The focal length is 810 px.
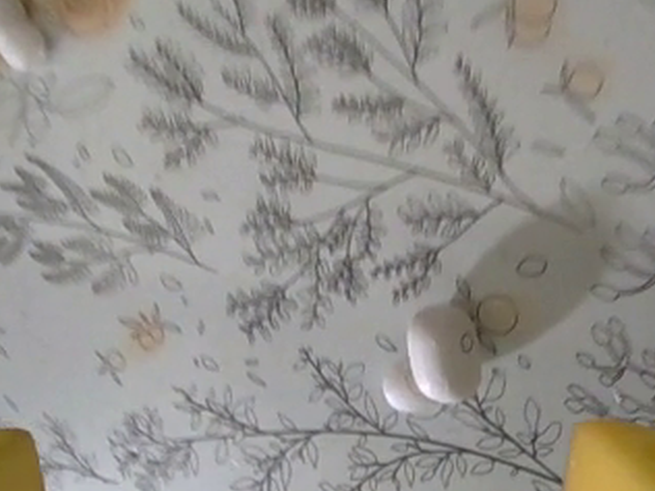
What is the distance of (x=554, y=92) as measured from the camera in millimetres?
174

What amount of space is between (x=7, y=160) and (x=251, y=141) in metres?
0.082

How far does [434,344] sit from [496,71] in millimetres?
61

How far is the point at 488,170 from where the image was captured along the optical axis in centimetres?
18.2

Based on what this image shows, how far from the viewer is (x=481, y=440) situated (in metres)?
0.194

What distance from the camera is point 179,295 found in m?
0.219

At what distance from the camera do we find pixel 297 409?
211 mm

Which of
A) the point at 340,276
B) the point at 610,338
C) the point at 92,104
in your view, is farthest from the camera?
the point at 92,104

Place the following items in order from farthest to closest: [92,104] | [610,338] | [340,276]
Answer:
[92,104]
[340,276]
[610,338]

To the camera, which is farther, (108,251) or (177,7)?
(108,251)

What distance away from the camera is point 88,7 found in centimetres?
21.6

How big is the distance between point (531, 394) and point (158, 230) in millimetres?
103

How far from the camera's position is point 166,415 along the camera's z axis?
0.227 m

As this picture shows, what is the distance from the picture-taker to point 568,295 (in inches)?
7.10

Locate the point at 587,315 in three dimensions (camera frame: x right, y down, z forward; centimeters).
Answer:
(5.6, 1.5, 18.0)

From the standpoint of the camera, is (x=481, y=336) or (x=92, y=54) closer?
(x=481, y=336)

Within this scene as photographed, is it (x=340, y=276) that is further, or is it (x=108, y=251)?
(x=108, y=251)

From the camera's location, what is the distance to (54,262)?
234 mm

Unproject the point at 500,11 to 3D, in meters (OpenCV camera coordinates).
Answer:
(0.038, -0.051, 0.175)

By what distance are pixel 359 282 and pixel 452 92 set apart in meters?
0.051

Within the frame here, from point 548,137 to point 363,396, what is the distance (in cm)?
7.7

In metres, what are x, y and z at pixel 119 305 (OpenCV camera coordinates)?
(-0.058, 0.017, 0.228)
